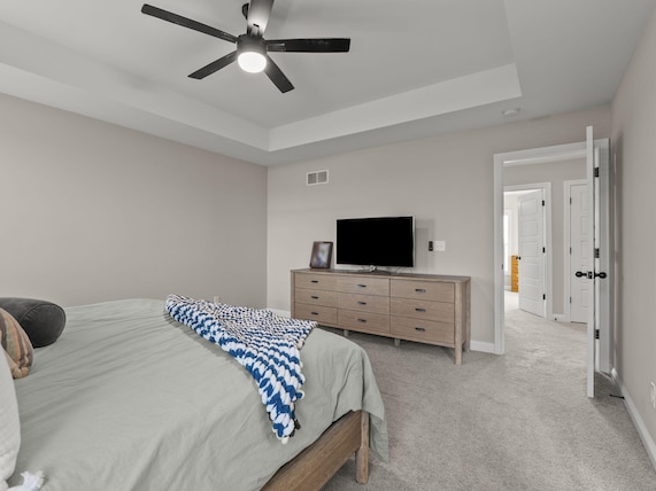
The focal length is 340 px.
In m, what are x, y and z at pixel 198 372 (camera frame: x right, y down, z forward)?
(-0.45, 0.44, 1.16)

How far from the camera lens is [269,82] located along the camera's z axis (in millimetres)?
3201

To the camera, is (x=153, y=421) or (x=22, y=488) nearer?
(x=22, y=488)

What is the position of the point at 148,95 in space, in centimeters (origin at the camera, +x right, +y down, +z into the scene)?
(-170, -141, 315)

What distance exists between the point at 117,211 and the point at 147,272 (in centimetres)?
73

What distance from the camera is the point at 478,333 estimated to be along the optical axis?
372cm

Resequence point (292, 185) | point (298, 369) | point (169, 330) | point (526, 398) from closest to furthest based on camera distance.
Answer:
point (298, 369) < point (169, 330) < point (526, 398) < point (292, 185)

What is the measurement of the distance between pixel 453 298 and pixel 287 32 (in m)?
2.71

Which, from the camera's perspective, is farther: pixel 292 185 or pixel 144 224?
pixel 292 185

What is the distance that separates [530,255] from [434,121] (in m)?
3.44

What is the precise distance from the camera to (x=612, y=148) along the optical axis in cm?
298

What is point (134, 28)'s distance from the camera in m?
2.39

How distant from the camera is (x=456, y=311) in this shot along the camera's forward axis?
3318mm

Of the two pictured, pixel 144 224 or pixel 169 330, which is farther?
pixel 144 224

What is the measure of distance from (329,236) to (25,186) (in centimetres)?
327

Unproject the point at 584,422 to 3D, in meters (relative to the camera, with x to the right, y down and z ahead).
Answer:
(1.65, 1.14, 2.27)

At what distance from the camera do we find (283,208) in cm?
520

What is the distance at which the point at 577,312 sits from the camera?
16.5 feet

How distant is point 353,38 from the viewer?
2.58 m

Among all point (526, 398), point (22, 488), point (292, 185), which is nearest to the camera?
point (22, 488)

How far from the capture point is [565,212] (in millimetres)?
5145

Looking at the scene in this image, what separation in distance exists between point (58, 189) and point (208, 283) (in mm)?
1938

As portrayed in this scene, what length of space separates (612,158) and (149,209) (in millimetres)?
4493
